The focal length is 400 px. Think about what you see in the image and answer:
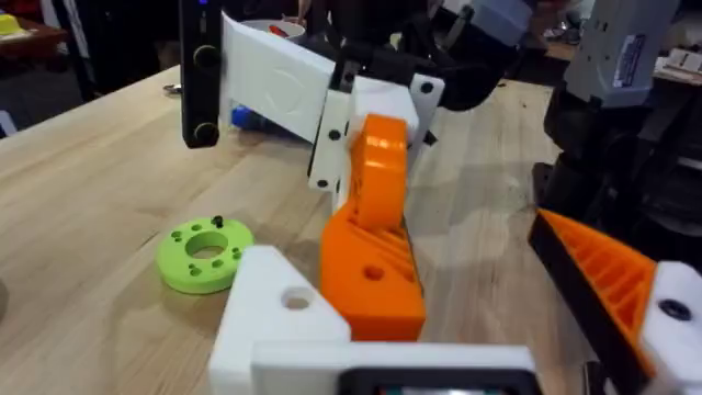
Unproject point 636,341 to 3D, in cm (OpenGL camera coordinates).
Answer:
(9.5, -4.6, -13.2)

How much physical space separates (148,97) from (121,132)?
134 millimetres

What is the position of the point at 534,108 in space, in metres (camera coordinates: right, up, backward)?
(0.356, 0.178, -0.762)

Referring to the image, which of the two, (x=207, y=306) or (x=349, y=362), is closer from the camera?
(x=349, y=362)

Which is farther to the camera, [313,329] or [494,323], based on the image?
[494,323]

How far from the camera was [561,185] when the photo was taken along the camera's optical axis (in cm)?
45.4

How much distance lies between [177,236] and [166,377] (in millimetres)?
141

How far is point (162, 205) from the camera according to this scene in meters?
0.449

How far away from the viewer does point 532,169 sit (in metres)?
0.560

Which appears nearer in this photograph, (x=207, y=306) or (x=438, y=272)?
(x=207, y=306)

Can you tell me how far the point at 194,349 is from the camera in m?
0.309

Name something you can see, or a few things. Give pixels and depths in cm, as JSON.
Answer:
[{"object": "holder", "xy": [176, 262], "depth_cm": 35.4}]

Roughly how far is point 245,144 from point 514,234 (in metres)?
0.379

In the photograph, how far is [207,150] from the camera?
21.85 inches

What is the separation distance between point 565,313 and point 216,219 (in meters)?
0.341

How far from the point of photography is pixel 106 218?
42.6cm

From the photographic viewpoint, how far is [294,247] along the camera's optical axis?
0.408 m

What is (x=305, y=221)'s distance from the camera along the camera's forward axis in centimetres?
44.4
